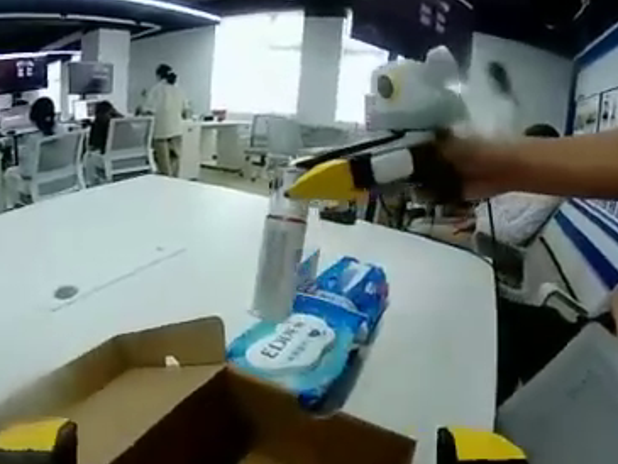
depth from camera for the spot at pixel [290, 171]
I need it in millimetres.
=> The camera is 267 millimetres from the spot at pixel [290, 171].
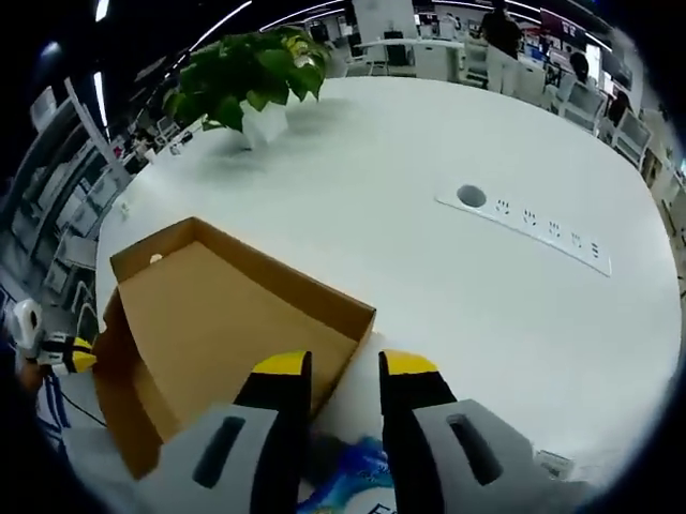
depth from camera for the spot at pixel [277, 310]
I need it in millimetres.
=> The camera is 205 millimetres from the spot at pixel [277, 310].
